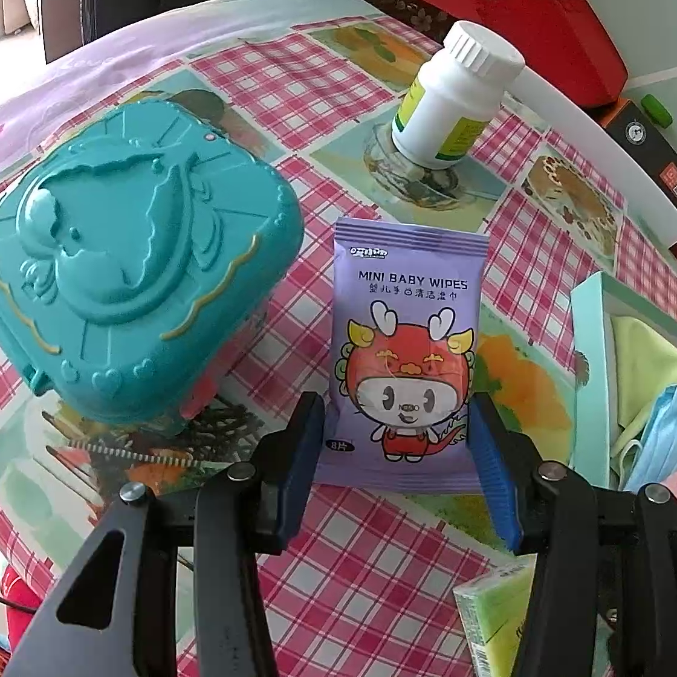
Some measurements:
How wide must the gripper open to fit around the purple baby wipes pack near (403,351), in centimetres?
4.9 centimetres

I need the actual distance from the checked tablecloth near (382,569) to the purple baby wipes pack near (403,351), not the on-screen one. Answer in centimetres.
9.8 centimetres

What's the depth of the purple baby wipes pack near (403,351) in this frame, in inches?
4.9 inches

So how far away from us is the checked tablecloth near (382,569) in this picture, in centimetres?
13.0 centimetres

